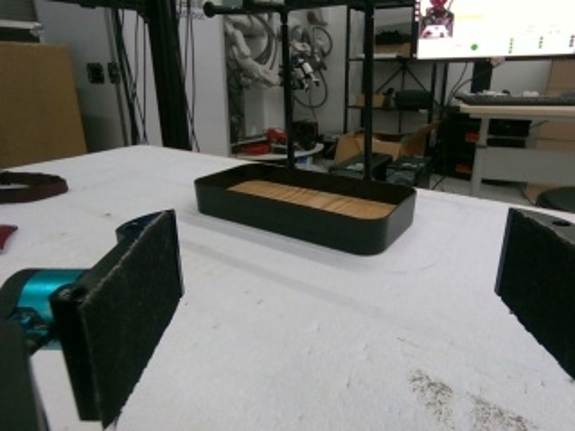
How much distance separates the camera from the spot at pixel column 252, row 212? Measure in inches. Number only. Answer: 13.5
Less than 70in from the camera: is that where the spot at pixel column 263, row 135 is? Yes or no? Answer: No.
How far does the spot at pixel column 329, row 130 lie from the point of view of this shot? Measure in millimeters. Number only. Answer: 3431
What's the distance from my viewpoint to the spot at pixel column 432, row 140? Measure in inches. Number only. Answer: 109.5
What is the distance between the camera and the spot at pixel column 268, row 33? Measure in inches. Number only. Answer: 113.6
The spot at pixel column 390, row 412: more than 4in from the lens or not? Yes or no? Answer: Yes.
